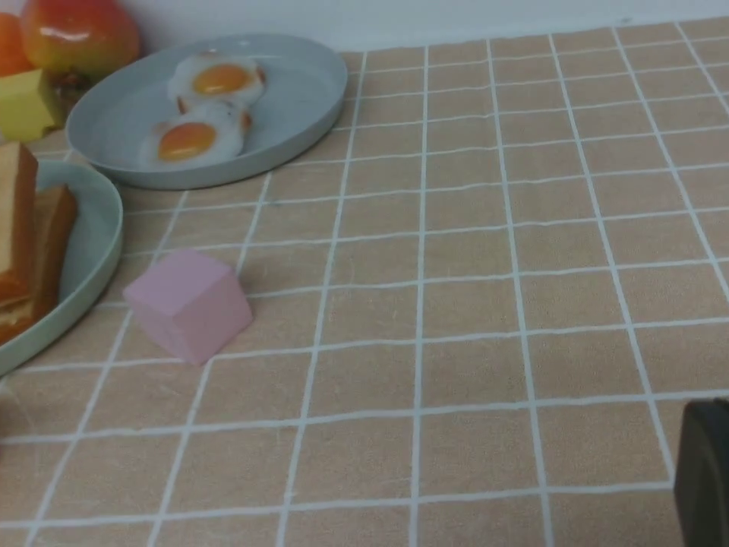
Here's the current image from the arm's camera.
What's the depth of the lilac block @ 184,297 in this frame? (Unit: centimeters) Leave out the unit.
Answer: 29.9
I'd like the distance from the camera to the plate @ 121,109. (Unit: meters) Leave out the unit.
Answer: 0.489
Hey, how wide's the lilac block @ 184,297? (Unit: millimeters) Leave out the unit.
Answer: 51
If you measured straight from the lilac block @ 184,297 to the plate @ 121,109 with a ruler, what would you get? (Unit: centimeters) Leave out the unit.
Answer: 25.9
